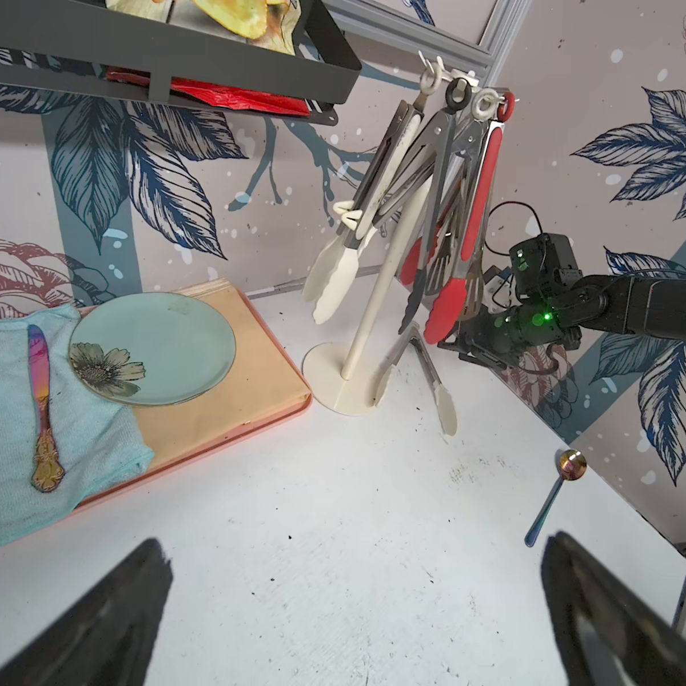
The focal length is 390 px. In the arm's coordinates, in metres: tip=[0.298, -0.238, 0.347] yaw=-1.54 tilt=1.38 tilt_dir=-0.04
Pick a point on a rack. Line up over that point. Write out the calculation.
Rack: pixel (48, 44)
Where the gripper would land: below the image
Error right in the image: about -0.206 m
Error up in the image: about 0.257 m
Image right, in the arm's axes = (cos(yaw), sin(yaw)) = (cos(-1.54), sin(-1.54)) = (0.031, -1.000)
Image up, in the arm's axes = (-sin(yaw), cos(yaw)) = (1.000, 0.031)
Move = error right * image right + error up * image up = -0.206 * (0.031, -1.000) + 0.257 * (1.000, 0.031) = (0.251, 0.214) m
Goal = tip + move = (0.298, -0.238) + (0.251, 0.214) = (0.549, -0.024) m
Distance to move = sqrt(0.251^2 + 0.214^2) = 0.330 m
Lined up before the move (within 0.02 m)? 0.330 >= 0.02, so no
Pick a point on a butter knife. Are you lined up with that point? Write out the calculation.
Butter knife: pixel (48, 473)
Where the gripper would land: below the image
Error right in the image: about -0.209 m
Error up in the image: about 0.178 m
Image right, in the arm's axes = (cos(yaw), sin(yaw)) = (cos(-1.54), sin(-1.54)) = (0.031, -1.000)
Image up, in the arm's axes = (-sin(yaw), cos(yaw)) = (1.000, 0.031)
Move = error right * image right + error up * image up = -0.209 * (0.031, -1.000) + 0.178 * (1.000, 0.031) = (0.172, 0.215) m
Goal = tip + move = (0.298, -0.238) + (0.172, 0.215) = (0.470, -0.023) m
Distance to move = sqrt(0.172^2 + 0.215^2) = 0.275 m
Lined up (within 0.02 m)? 0.275 >= 0.02, so no
